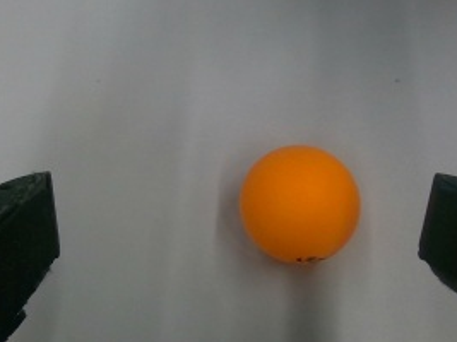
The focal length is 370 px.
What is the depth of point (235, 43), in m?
0.179
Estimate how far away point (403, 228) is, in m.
0.144
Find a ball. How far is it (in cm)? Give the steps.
Location: (300, 204)
Endpoints: (240, 204), (360, 204)
Apparent span = 360 - 240 = 120 px
True span ~ 3.9 cm
Depth = focal length * true span / apparent span = 370 * 3.9 / 120 = 12.0 cm
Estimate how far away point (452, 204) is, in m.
0.077
